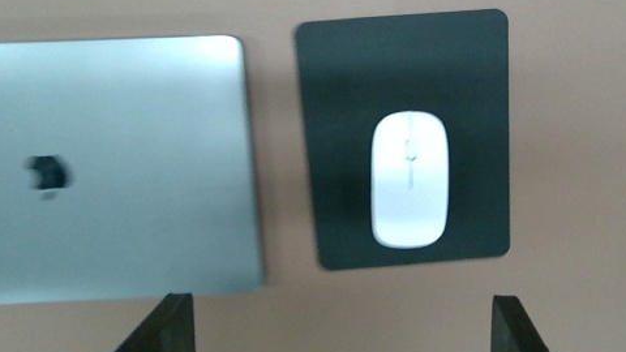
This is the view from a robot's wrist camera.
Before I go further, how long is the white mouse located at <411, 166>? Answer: Approximately 115 millimetres
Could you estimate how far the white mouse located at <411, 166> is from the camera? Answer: Approximately 399 millimetres
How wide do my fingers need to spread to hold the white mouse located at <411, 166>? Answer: Approximately 60 millimetres
